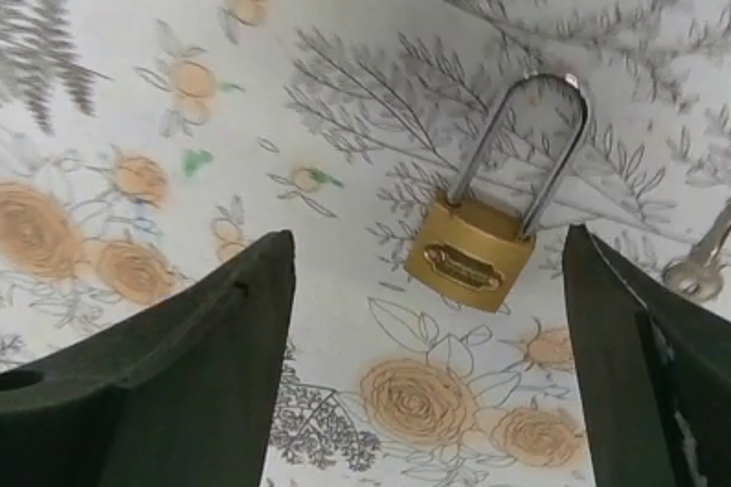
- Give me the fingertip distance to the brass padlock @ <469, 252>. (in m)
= 0.048
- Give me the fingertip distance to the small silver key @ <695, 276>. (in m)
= 0.087
